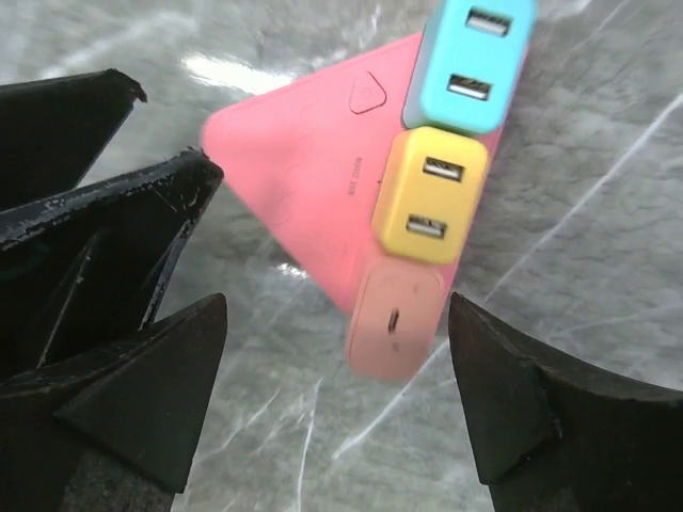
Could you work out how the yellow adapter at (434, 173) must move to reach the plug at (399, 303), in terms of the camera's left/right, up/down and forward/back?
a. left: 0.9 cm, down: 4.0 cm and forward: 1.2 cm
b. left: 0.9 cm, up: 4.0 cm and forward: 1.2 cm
a
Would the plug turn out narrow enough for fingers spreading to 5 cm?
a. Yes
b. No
a
